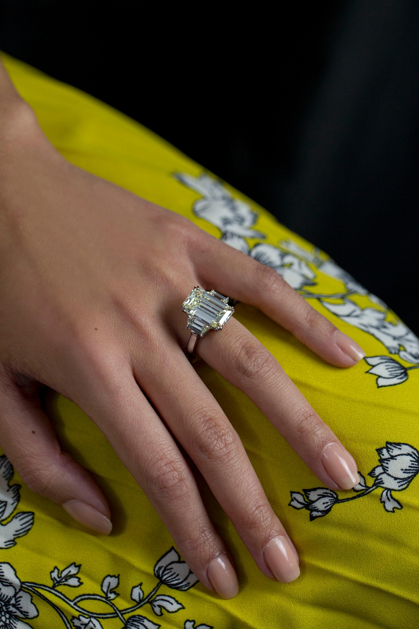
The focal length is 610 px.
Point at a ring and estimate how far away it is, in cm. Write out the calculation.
Position in the image: (204, 316)
Edge pixels: (188, 357), (214, 290)
Size in pixels = sqrt((214 - 188)^2 + (357 - 290)^2) = 72 px
Physical size: about 2.1 cm
Depth = focal length * physical size / size in pixels = 610 * 2.1 / 72 = 17.8 cm
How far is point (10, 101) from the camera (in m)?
0.215
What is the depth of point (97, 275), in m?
0.185
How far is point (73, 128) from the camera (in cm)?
24.9
